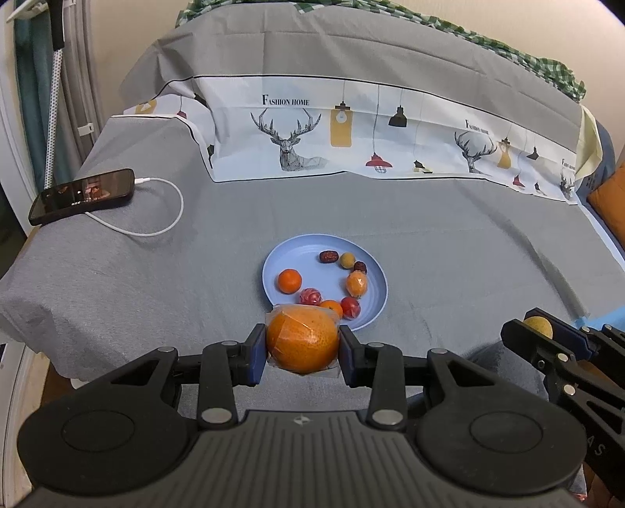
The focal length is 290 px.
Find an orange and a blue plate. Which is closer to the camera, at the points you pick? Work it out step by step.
Orange: pixel (289, 279), depth ≈ 43.4 cm
Blue plate: pixel (298, 253), depth ≈ 49.8 cm
Depths: 43.4 < 49.8
Closer to the camera: orange
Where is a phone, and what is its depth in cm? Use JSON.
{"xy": [111, 189], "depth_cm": 31.2}
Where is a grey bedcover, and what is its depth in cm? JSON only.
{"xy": [469, 254], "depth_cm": 55.9}
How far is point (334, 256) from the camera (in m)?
0.49
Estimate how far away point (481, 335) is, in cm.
42.1
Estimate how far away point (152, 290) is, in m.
0.31
